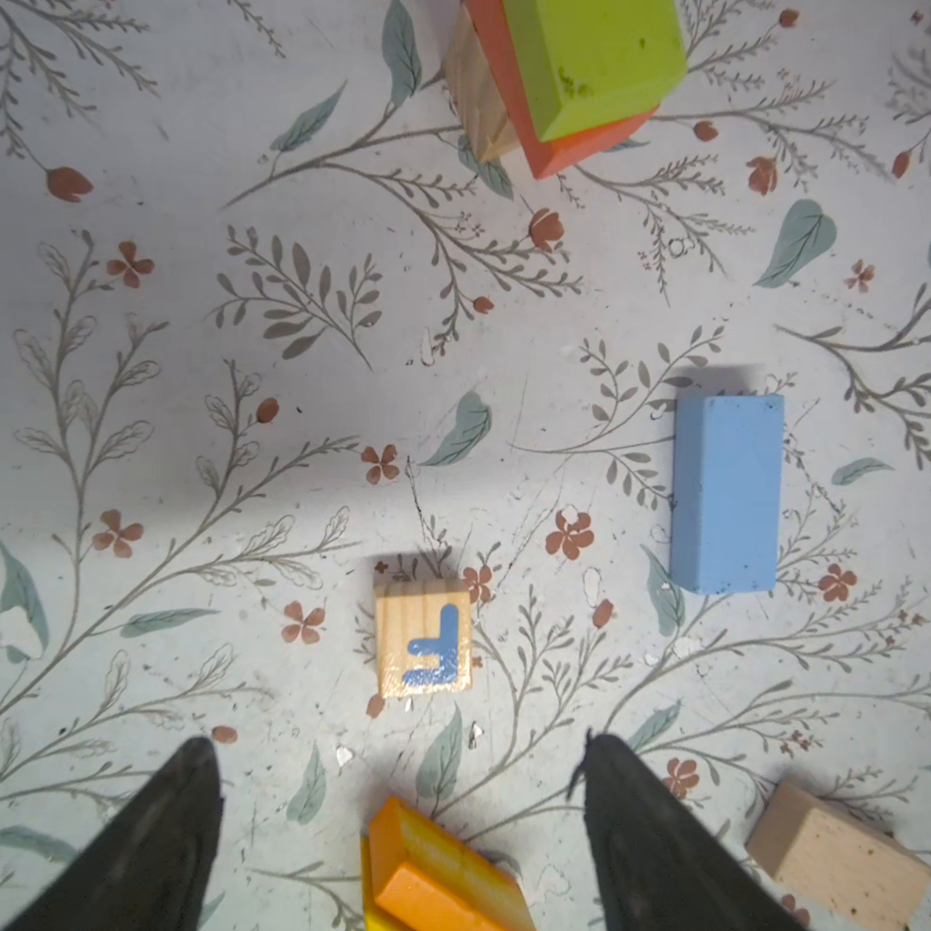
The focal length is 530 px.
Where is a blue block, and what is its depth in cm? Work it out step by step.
Pixel: (727, 449)
Edge pixels: (723, 593), (730, 396)
Apparent size = √((730 − 723)² + (593 − 396)²) = 197 px
Real size ≈ 6.0 cm
Depth = focal length × real size / apparent size = 530 × 6.0 / 197 = 16.1 cm
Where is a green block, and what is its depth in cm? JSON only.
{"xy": [601, 56], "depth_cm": 10.9}
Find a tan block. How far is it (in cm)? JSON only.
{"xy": [465, 67], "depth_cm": 14.9}
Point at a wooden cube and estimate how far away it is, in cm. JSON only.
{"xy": [826, 854], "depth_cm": 18.7}
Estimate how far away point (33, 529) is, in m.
0.161
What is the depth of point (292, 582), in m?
0.172
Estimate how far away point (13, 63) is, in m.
0.150
